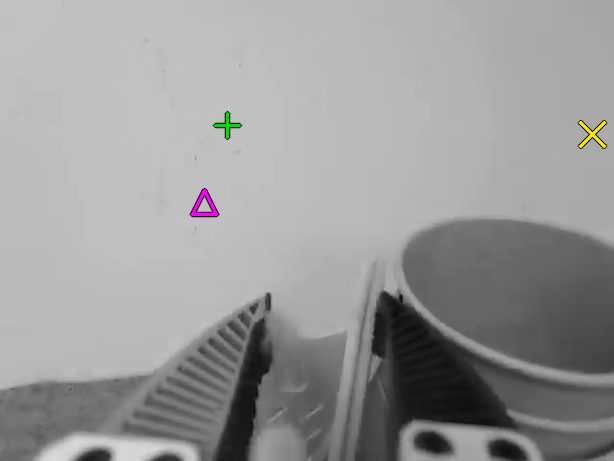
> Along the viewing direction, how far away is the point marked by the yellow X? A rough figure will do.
About 35 cm
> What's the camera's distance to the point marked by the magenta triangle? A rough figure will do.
About 31 cm
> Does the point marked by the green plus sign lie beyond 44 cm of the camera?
No
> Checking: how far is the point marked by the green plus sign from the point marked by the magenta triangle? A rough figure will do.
About 6 cm
